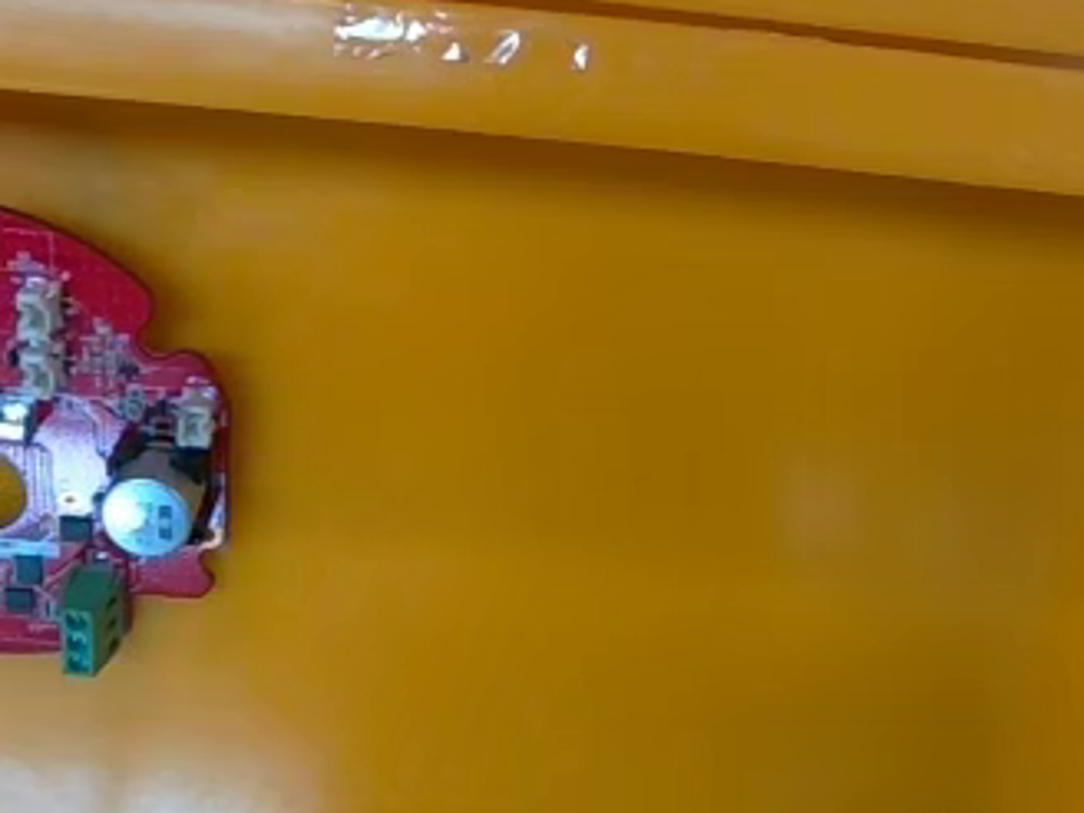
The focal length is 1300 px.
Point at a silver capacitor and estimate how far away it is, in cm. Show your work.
Position in the image: (147, 503)
Endpoints: (118, 542), (188, 472)
Size in the image = sqrt((188 - 118)**2 + (542 - 472)**2) = 99 px
Physical size ~ 1.7 cm
Distance = focal length * physical size / size in the image = 1300 * 1.7 / 99 = 22.3 cm
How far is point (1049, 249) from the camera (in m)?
0.233
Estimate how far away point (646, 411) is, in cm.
24.2
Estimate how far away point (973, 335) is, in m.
0.238
